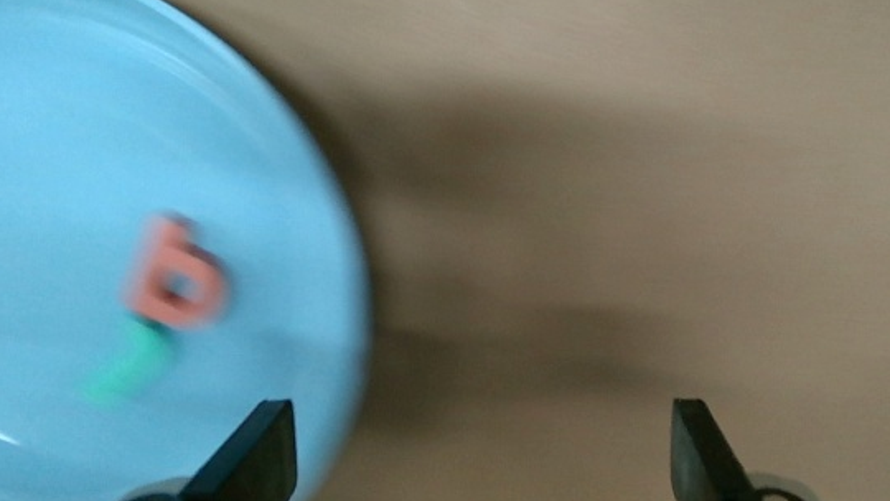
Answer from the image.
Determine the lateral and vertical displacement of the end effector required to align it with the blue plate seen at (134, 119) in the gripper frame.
left 0.111 m, up 0.075 m
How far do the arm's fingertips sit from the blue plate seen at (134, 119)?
0.139 m
